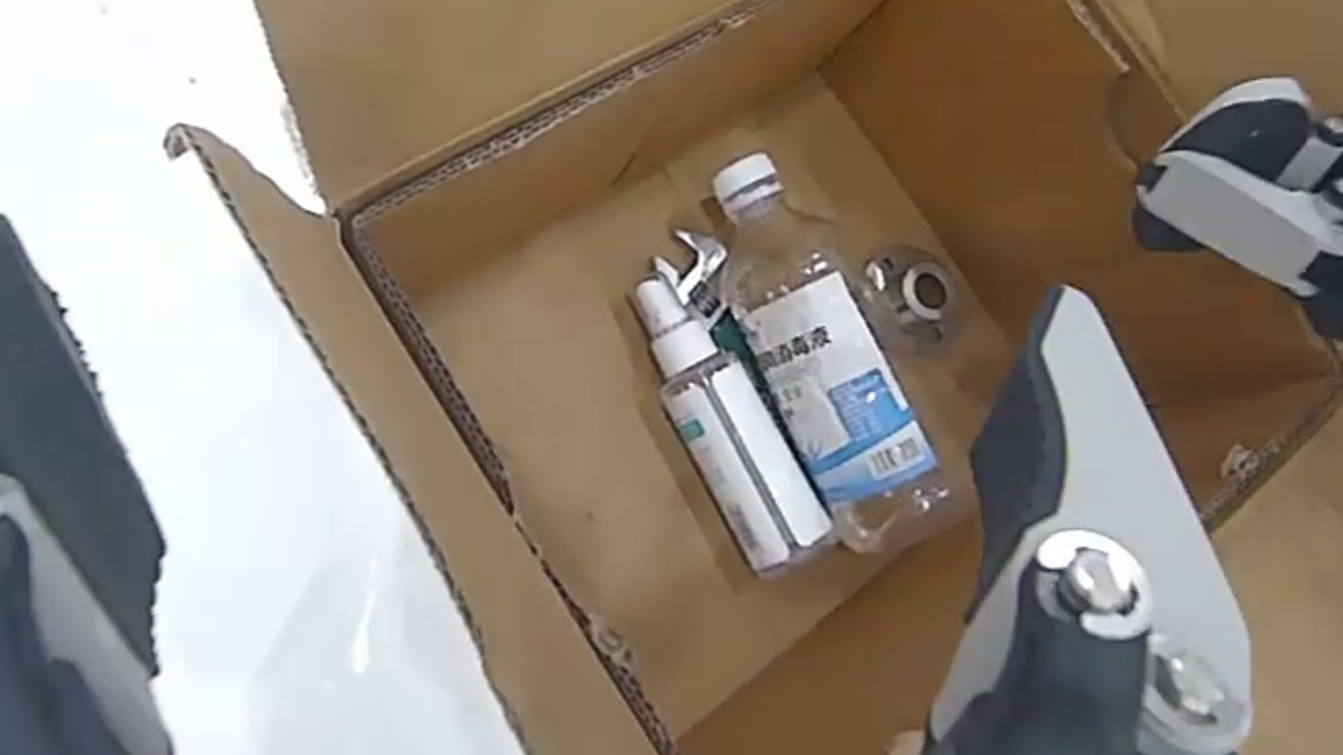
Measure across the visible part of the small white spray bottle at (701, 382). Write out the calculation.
Physical size ~ 13.7 cm
Edge pixels: (645, 281), (800, 559)
Size in pixels = sqrt((800 - 645)**2 + (559 - 281)**2) = 318 px
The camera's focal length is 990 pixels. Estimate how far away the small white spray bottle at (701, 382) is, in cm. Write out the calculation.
Depth = focal length * physical size / size in pixels = 990 * 13.7 / 318 = 42.7 cm
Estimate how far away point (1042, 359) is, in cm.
10.5
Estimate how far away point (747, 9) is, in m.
0.352
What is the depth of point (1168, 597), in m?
0.083
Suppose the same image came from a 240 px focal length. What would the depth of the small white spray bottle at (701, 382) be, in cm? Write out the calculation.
Depth = focal length * physical size / size in pixels = 240 * 13.7 / 318 = 10.3 cm
